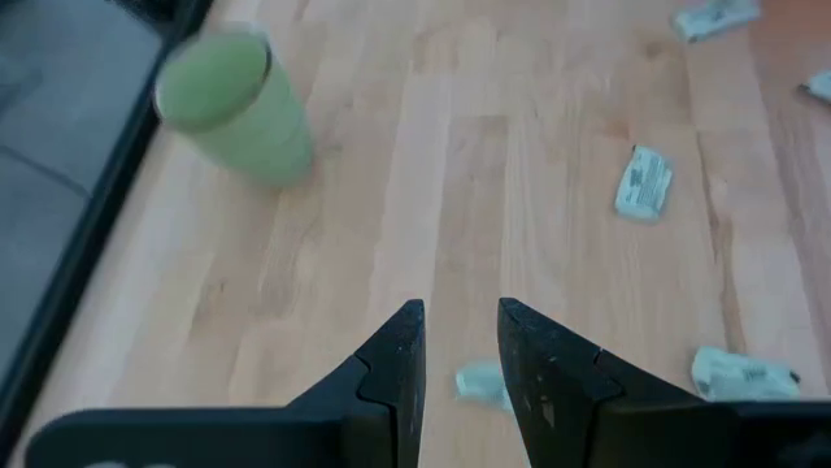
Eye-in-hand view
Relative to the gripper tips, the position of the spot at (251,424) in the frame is lower.
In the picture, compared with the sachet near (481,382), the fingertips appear higher.
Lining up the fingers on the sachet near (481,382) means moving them 29 millimetres right and 124 millimetres down.
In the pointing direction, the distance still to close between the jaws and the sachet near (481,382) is 125 millimetres.
